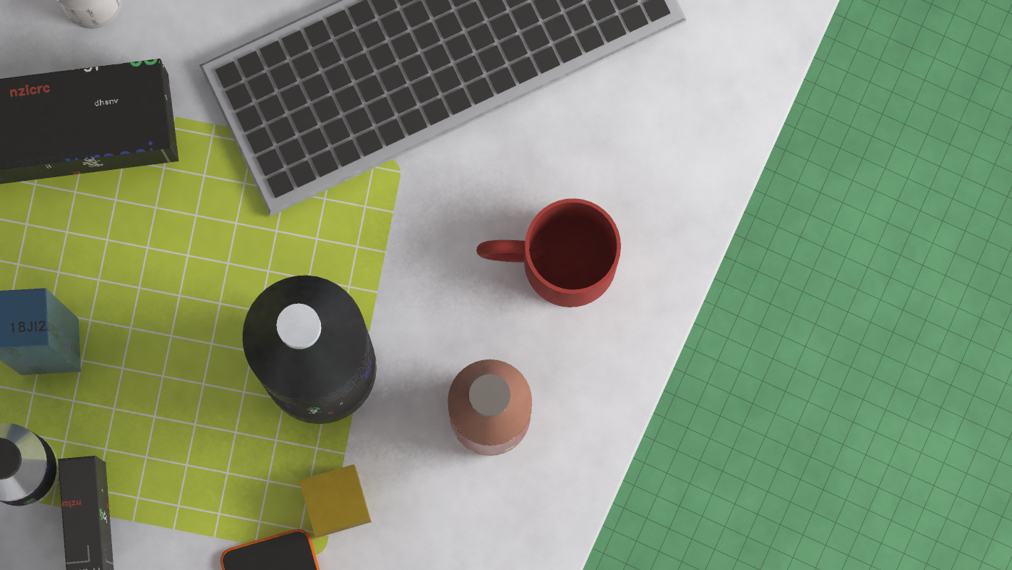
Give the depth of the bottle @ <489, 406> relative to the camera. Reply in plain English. I'd say 8.7 ft.
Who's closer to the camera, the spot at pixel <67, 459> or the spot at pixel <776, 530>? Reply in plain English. The spot at pixel <67, 459> is nearer the lens.
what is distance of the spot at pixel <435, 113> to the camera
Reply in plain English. 9.3 ft, roughly.
